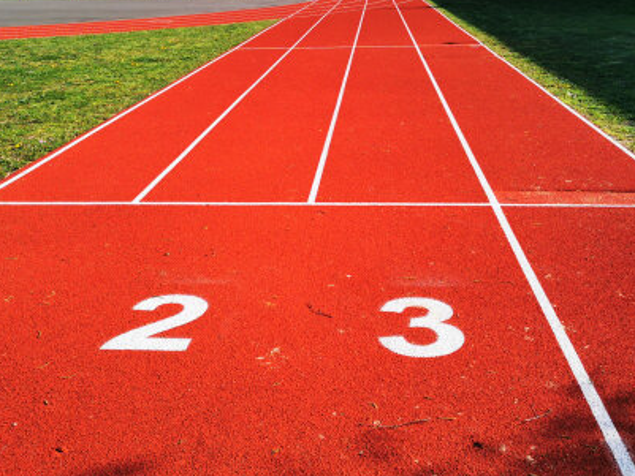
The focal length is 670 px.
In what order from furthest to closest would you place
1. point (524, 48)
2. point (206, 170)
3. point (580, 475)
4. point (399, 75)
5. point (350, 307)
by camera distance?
point (524, 48), point (399, 75), point (206, 170), point (350, 307), point (580, 475)

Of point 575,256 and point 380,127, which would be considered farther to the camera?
point 380,127

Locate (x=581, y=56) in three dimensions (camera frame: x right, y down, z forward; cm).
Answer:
(677, -467, 1705)

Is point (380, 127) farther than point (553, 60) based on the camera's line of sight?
No

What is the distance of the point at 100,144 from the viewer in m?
9.59

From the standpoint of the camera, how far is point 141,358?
4522mm

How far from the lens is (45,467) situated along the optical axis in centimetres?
358

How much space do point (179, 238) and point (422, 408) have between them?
10.7 ft

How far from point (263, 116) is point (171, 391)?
7.53 m

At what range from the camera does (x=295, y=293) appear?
17.5 feet

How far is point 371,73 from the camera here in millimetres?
14963

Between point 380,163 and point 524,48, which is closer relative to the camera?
point 380,163

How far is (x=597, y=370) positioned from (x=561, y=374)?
25 cm

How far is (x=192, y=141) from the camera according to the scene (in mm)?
9659

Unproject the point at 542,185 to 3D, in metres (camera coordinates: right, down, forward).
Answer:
(2.59, -0.60, 7.72)

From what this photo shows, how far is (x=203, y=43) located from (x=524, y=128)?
1321 centimetres

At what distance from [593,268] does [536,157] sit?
3.36 m

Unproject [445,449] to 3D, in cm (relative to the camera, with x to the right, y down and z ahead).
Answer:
(69, 115, 366)

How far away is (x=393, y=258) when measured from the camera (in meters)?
5.92

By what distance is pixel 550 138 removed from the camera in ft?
31.4

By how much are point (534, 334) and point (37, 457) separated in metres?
3.27

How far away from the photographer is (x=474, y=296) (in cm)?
526

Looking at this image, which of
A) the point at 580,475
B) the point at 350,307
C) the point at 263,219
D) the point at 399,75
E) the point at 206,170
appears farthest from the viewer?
the point at 399,75
